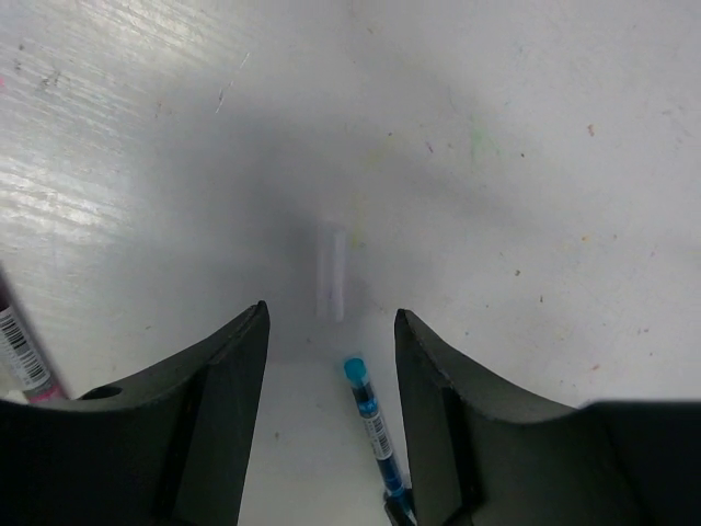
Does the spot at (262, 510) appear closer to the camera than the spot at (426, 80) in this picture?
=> No.
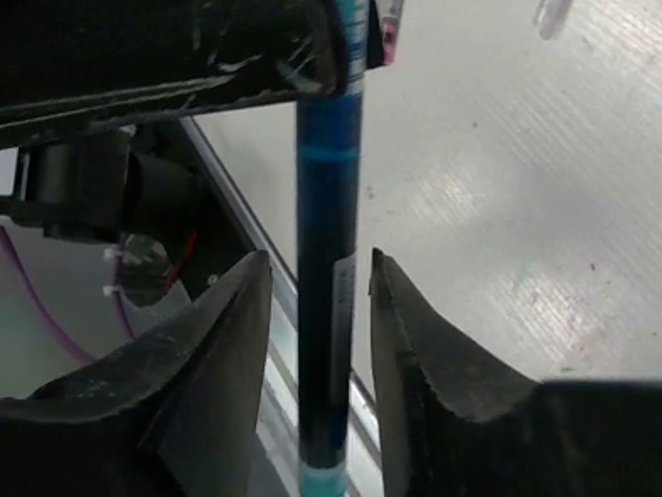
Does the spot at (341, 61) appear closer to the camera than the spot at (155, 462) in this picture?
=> No.
